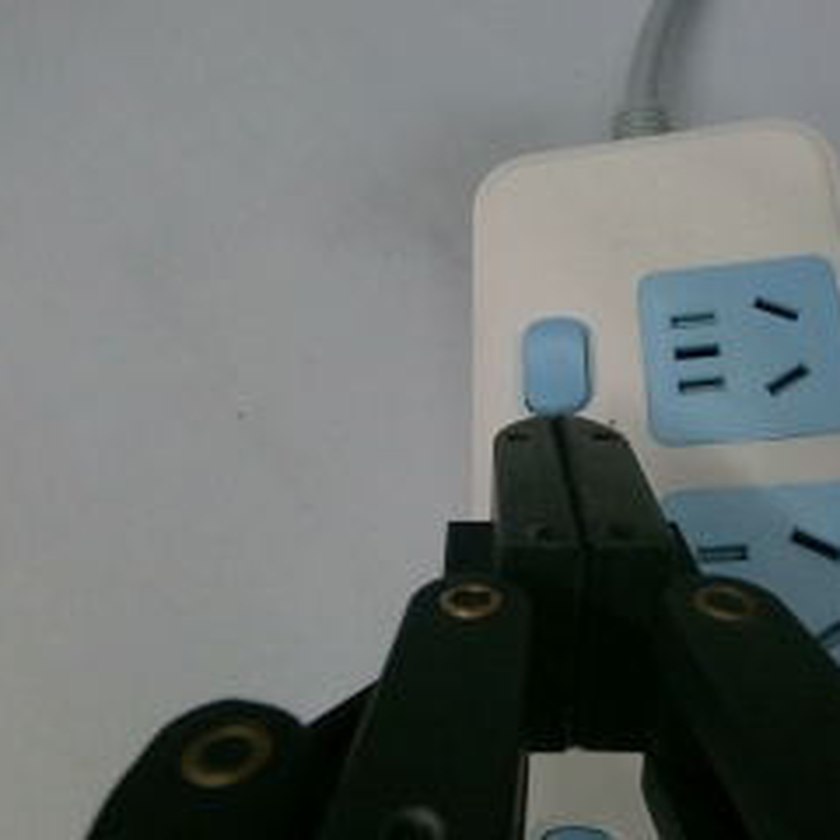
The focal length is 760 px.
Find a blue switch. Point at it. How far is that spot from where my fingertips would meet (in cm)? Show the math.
Where the fingertips would meet: at (535, 464), depth ≈ 11.2 cm
Blue switch: at (558, 369), depth ≈ 13.6 cm
Ahead = object depth - fingertip depth = 13.6 - 11.2 = 2.4 cm
Right of the fingertips ≈ 0.6 cm
Down from the fingertips ≈ -1.6 cm
Distance = √(ahead² + right² + down²) = √(2.4² + 0.6² + (-1.6)²) = 2.9 cm
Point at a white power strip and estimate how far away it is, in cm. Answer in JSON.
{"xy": [799, 194], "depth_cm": 14.0}
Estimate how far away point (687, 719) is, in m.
0.06
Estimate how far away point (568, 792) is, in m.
0.11
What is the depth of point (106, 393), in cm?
19.6
